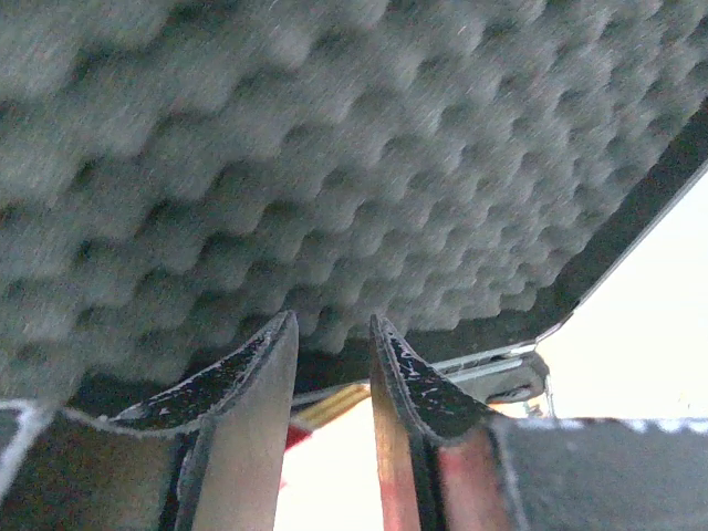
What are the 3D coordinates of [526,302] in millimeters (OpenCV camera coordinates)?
(95, 21, 264)

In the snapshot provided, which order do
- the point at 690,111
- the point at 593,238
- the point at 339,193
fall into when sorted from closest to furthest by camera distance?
the point at 339,193 → the point at 690,111 → the point at 593,238

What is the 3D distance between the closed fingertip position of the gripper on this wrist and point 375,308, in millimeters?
52

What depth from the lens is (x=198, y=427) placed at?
62mm

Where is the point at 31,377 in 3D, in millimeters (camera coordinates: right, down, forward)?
(-95, 33, 139)

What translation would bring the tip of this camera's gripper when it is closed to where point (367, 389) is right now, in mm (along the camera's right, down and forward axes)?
(13, 33, 48)

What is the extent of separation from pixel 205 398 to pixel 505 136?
131 millimetres

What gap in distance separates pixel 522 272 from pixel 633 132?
0.083 metres

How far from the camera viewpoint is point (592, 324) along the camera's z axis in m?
0.372

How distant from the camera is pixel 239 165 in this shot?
0.128 metres

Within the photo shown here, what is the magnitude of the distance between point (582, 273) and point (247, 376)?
0.687ft

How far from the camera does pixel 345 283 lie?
18.1cm

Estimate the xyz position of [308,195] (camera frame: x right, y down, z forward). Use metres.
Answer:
(-0.014, -0.021, 0.143)

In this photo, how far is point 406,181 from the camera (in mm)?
159

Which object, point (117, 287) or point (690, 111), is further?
point (690, 111)

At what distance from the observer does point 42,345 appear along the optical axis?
0.136 metres

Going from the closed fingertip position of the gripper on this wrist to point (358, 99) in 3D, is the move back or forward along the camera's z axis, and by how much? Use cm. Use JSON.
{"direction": "back", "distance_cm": 2.0}

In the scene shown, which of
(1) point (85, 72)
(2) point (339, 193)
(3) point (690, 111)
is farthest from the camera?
(3) point (690, 111)

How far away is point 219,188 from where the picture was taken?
13.0 centimetres

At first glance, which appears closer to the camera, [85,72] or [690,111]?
[85,72]

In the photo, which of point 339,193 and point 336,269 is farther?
point 336,269

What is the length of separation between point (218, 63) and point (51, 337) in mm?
91

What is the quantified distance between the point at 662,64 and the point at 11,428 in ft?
0.726

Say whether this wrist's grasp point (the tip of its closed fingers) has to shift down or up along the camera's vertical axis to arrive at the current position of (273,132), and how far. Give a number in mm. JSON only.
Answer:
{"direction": "up", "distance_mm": 53}

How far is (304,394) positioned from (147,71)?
12.7 cm

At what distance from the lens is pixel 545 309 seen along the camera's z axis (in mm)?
264

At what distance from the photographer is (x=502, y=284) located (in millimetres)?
248
